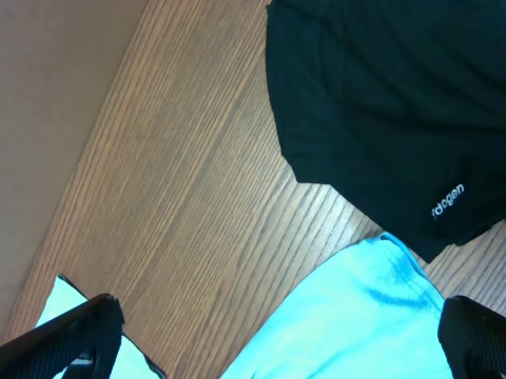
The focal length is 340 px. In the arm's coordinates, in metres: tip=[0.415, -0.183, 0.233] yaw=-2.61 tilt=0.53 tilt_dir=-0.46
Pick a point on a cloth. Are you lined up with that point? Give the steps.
Cloth: pixel (350, 327)
Spot straight below the gripper: (359, 227)
Gap right in the image: about -0.008 m
Gap up in the image: about -0.095 m
Image right, in the arm's axes = (cos(yaw), sin(yaw)) = (cos(-2.61), sin(-2.61)) = (-0.862, -0.507)
Image up, in the arm's axes = (-sin(yaw), cos(yaw)) = (0.507, -0.862)
Move = gap right * image right + gap up * image up = -0.008 * (-0.862, -0.507) + (-0.095) * (0.507, -0.862) = (-0.041, 0.086) m
Goal = tip + move = (0.415, -0.183) + (-0.041, 0.086) = (0.374, -0.097) m
Length of the move = sqrt((-0.041)^2 + 0.086^2) = 0.095 m
Lined up (within 0.02 m)? 0.095 >= 0.02, so no
